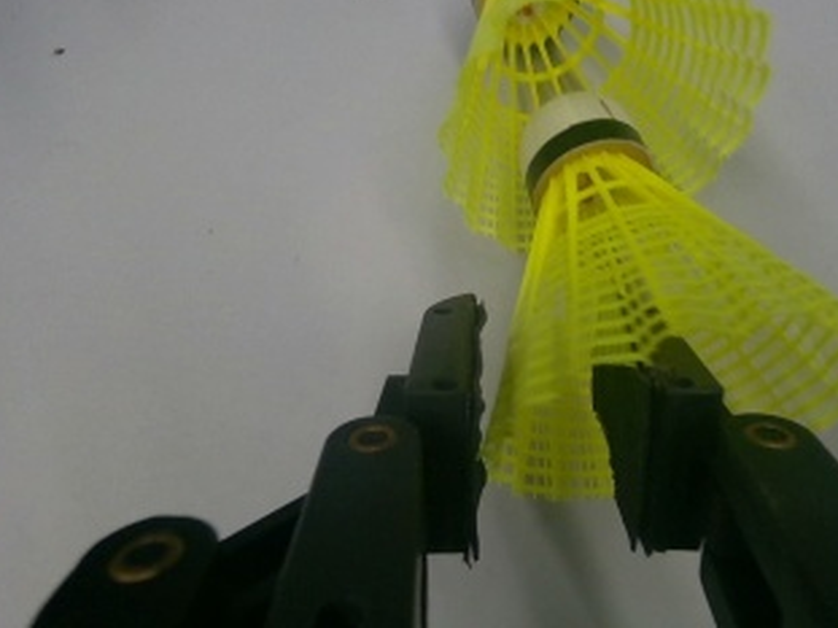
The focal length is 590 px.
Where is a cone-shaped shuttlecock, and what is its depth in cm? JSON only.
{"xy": [648, 273], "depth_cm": 8.5}
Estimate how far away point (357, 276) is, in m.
0.14
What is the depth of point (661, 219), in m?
0.09
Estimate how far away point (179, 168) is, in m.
0.16
